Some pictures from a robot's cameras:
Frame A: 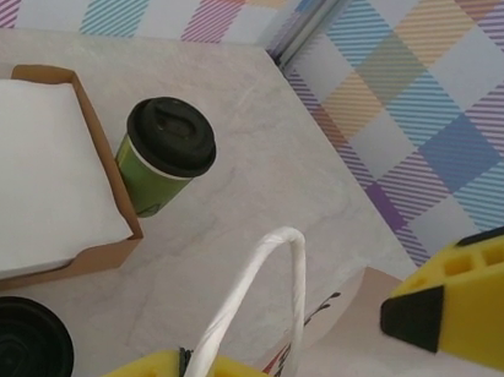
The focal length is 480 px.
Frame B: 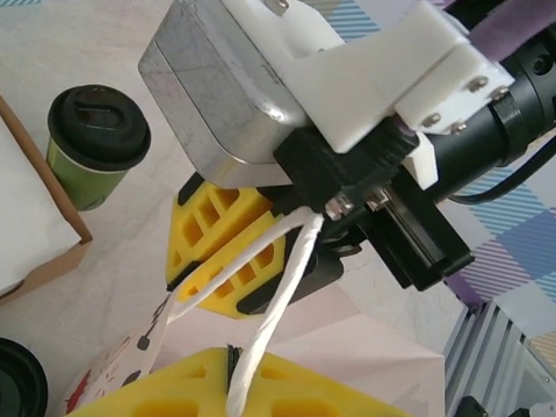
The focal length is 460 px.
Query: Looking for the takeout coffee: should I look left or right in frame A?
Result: left
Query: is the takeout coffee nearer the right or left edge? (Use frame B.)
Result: left
